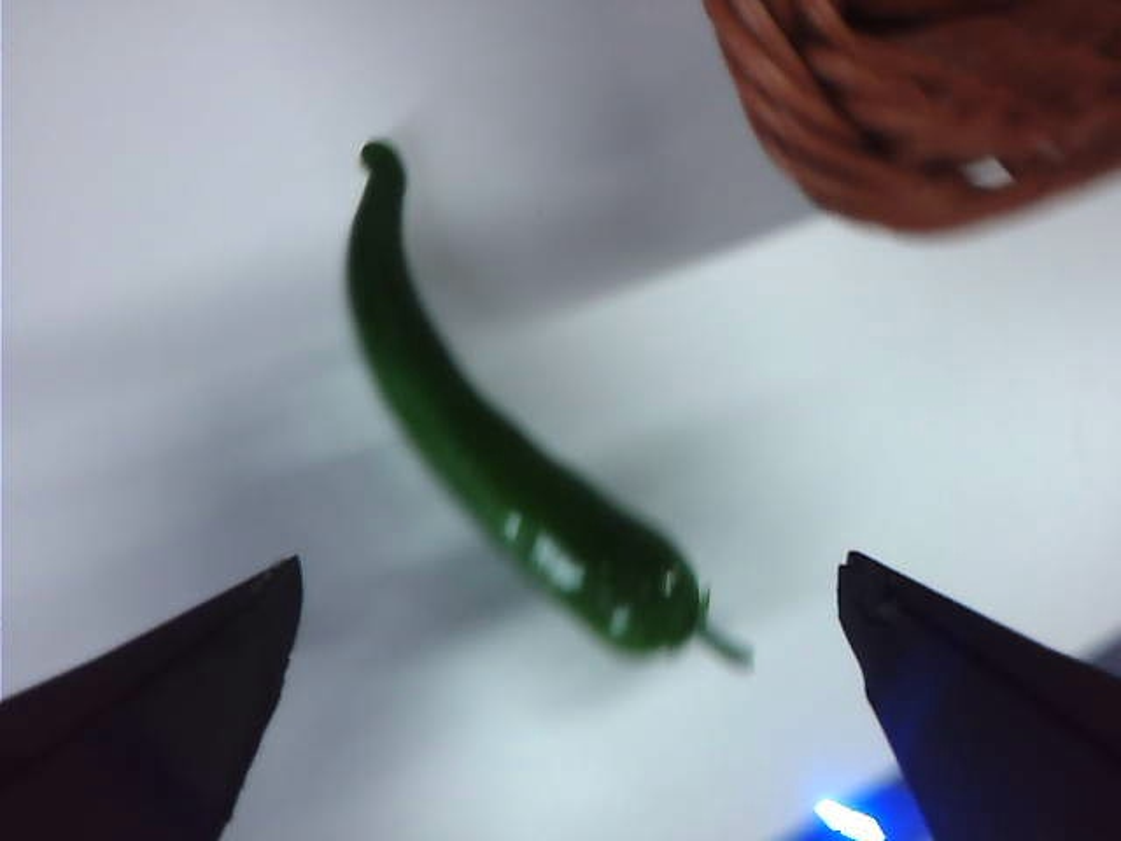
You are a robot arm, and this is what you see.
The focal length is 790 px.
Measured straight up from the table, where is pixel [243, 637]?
0.125 m.
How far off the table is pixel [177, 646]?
0.134 m.
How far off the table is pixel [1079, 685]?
0.160 m.
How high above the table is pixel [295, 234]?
0.000 m.
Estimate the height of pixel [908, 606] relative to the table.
0.139 m.
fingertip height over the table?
0.092 m.
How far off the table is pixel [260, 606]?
0.122 m.
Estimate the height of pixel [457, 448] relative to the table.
0.029 m.
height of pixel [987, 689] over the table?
0.153 m.
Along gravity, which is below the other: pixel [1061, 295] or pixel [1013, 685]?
Pixel [1061, 295].
